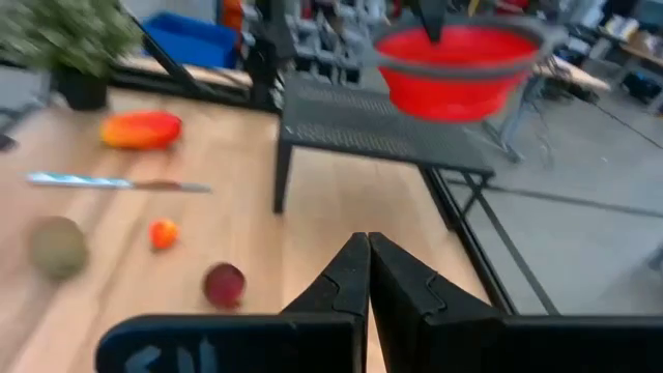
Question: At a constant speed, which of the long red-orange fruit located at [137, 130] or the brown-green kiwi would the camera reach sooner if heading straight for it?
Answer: the brown-green kiwi

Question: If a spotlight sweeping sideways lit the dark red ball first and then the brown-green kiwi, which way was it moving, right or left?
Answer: left

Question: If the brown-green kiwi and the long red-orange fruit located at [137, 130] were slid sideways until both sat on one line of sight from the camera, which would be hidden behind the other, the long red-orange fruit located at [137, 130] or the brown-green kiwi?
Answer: the long red-orange fruit

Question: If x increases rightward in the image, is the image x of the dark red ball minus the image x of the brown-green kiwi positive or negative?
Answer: positive

